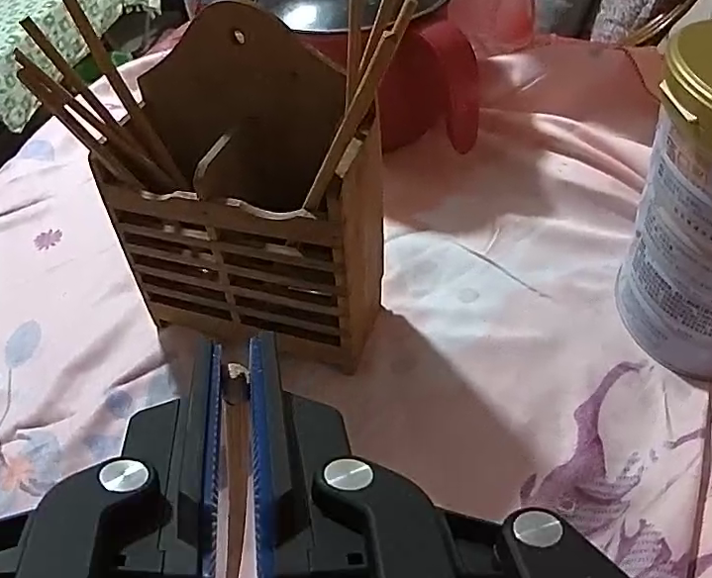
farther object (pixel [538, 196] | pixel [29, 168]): Pixel [29, 168]
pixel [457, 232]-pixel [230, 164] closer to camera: Pixel [230, 164]
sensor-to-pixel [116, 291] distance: 41.5 cm
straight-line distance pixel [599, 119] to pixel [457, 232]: 16.2 cm
